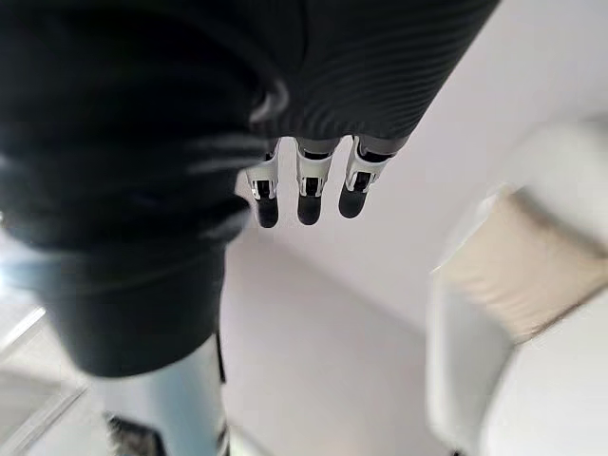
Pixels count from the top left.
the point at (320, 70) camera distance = 5.1 centimetres
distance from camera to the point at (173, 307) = 6.4 centimetres
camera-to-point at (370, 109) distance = 6.8 centimetres
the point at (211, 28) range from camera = 3.5 centimetres
